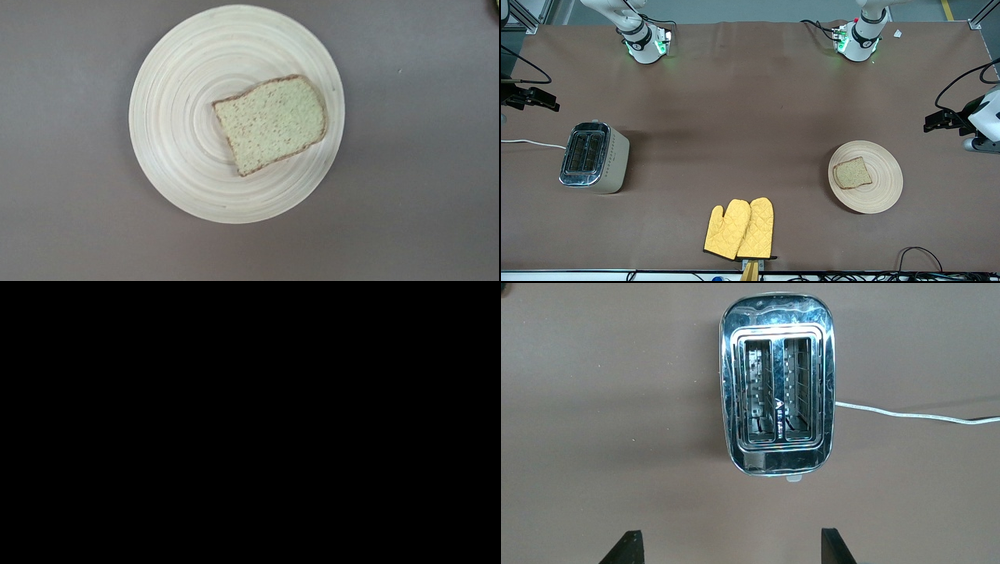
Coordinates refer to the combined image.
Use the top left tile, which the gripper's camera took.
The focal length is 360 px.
Operator: For a two-finger grasp, how wide is the toast at pixel (272, 124), in cm? Round it. Tell me briefly.
Robot: It's about 14 cm across.
Operator: Measure the toast at pixel (272, 124) to the plate at pixel (181, 138), straight line. I need it in cm. Round it. Tell me briefly.
Robot: The distance is about 13 cm.
